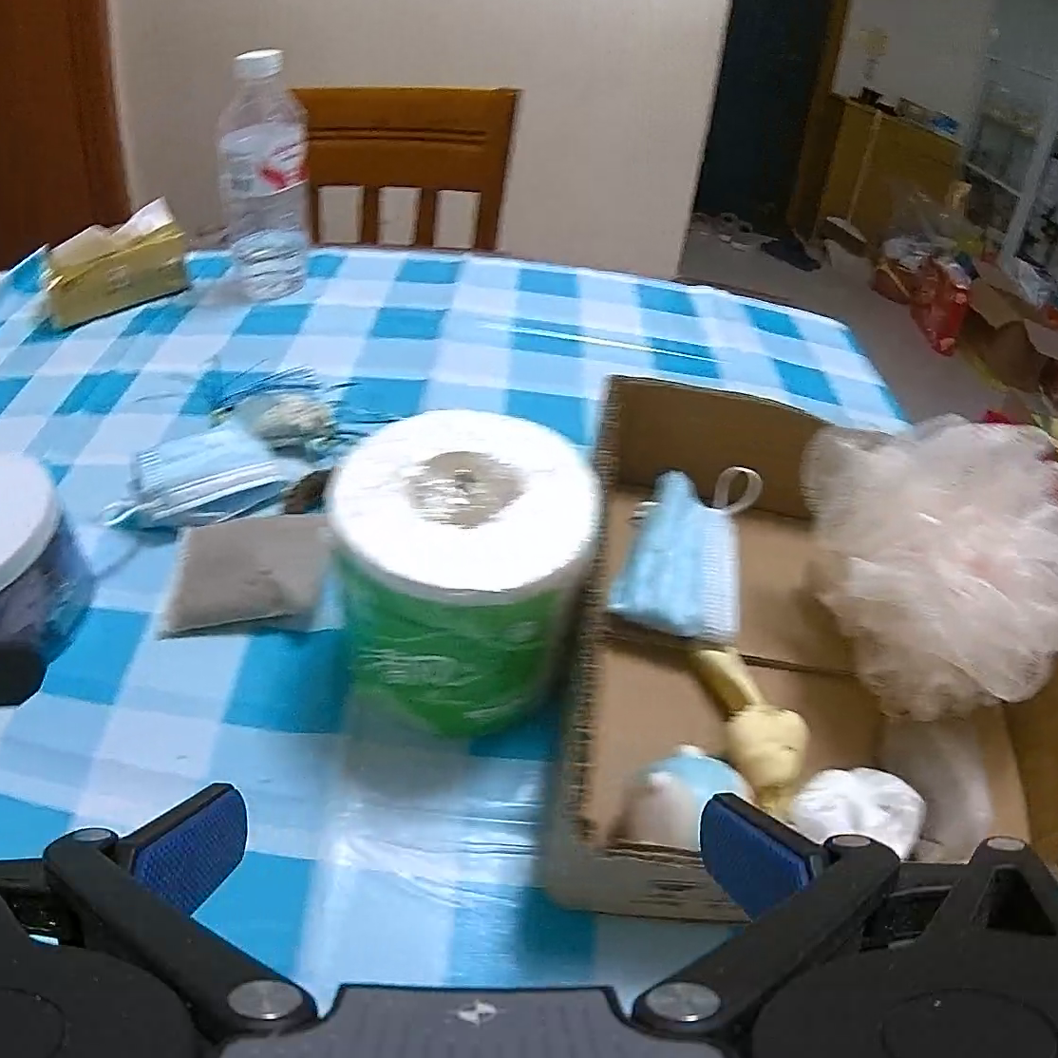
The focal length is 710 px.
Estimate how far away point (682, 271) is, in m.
2.503
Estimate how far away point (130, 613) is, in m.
0.337
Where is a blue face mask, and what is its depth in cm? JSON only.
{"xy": [682, 575], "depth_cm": 31.1}
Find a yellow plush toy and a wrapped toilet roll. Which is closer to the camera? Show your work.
Yellow plush toy: at (767, 736), depth ≈ 27.2 cm
Wrapped toilet roll: at (463, 570), depth ≈ 23.4 cm
Compare the depths: 23.4 < 27.2
Closer: wrapped toilet roll
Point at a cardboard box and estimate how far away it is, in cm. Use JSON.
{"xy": [691, 423], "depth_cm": 36.2}
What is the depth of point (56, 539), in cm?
29.6
